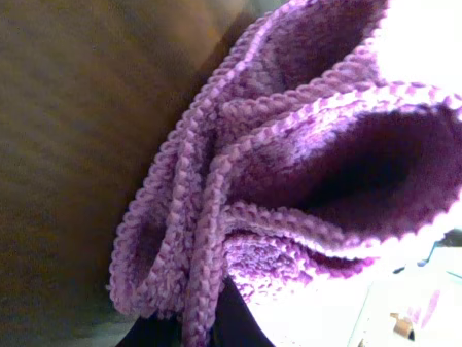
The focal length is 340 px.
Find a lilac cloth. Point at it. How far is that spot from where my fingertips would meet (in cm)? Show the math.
Where the fingertips would meet: at (189, 280), depth ≈ 9.5 cm
Lilac cloth: at (310, 168), depth ≈ 8.4 cm
Ahead = object depth - fingertip depth = 8.4 - 9.5 = -1.1 cm
Right of the fingertips ≈ 3.0 cm
Down from the fingertips ≈ -3.2 cm
Distance = √(ahead² + right² + down²) = √((-1.1)² + 3.0² + (-3.2)²) = 4.5 cm
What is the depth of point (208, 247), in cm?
7.0
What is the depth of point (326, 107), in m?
0.07
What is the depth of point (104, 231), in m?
0.07
